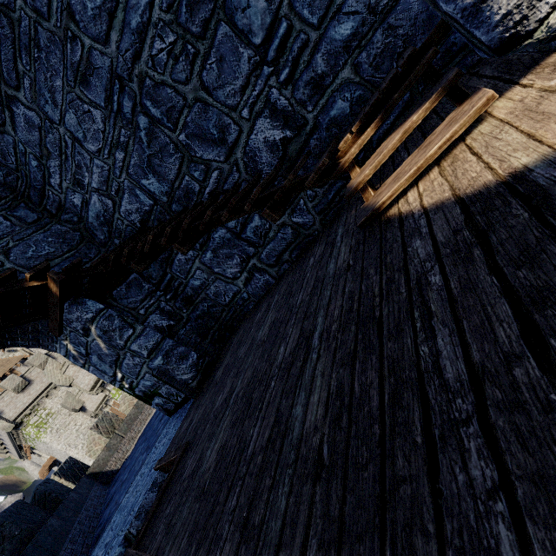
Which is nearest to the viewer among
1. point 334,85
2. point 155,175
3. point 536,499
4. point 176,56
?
point 536,499

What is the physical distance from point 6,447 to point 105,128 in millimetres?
52882

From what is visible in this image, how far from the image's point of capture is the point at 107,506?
784 centimetres

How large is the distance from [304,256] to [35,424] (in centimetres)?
3929

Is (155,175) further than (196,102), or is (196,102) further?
(155,175)

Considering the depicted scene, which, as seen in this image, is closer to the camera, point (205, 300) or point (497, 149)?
point (497, 149)

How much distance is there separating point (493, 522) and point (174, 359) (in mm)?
5205

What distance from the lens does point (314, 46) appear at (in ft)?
9.90

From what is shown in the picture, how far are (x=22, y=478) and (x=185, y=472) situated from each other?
11080cm

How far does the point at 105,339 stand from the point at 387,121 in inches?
221

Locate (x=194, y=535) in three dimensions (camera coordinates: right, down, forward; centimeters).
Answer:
(-56, 172, 186)

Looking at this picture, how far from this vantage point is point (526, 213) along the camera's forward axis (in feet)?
3.47

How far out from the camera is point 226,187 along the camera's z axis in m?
4.33

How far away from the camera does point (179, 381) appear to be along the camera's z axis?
525cm

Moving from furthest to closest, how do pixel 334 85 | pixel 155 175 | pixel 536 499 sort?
pixel 155 175 → pixel 334 85 → pixel 536 499

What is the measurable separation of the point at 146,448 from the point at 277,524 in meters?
8.53

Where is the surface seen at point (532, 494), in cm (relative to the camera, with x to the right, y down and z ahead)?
(54, 46, 59)

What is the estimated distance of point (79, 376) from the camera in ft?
65.5

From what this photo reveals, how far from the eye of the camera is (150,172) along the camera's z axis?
4.54 metres

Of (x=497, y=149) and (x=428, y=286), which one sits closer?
(x=428, y=286)

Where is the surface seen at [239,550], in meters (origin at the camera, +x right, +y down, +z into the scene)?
(-0.19, 1.32, 1.35)

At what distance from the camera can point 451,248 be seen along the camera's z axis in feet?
4.33

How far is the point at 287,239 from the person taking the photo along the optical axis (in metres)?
4.60
